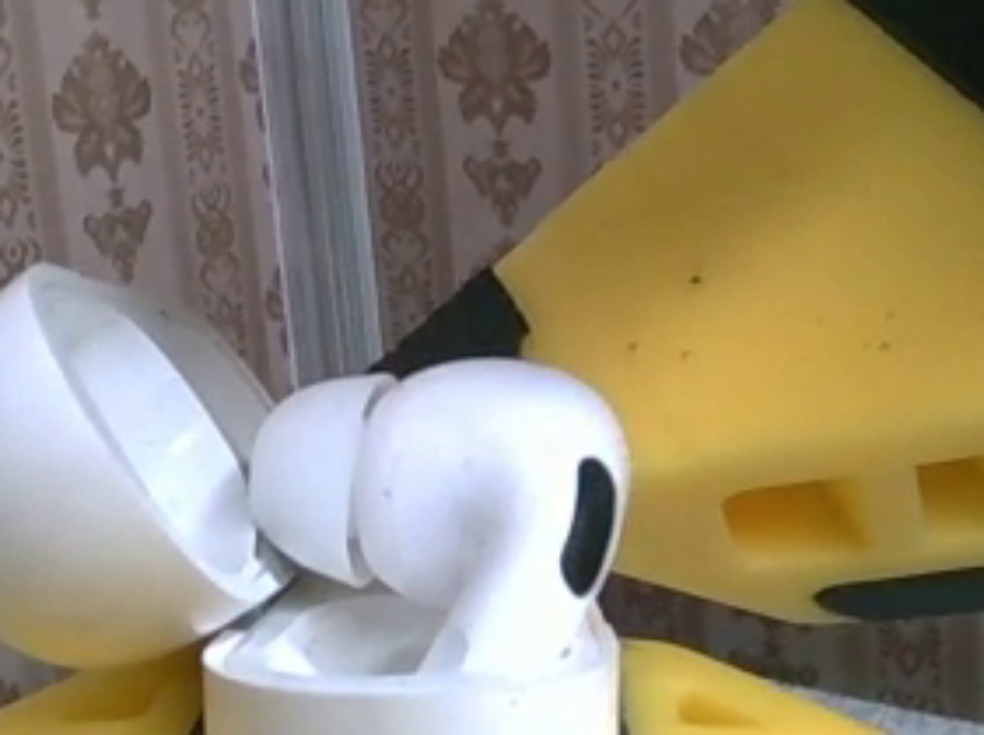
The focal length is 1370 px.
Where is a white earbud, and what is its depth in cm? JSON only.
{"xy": [467, 488], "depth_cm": 6.5}
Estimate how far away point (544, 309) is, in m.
0.108
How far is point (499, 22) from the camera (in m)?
0.735
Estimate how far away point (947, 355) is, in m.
0.093
